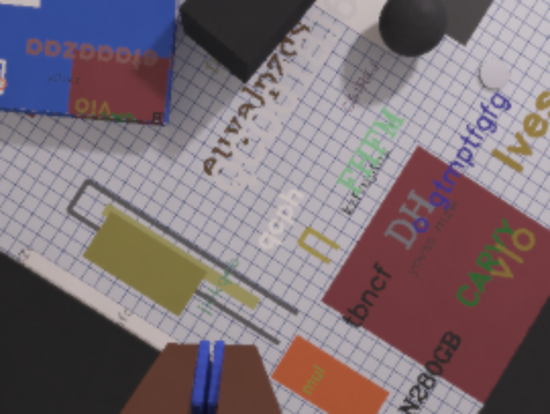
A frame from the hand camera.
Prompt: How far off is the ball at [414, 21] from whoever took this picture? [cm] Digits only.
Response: 35.9

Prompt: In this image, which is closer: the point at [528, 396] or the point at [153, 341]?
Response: point at [153, 341]

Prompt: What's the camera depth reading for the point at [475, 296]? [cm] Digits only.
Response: 39.8

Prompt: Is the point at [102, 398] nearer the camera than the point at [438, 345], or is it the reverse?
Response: point at [438, 345]

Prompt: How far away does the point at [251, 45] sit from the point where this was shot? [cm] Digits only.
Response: 34.3

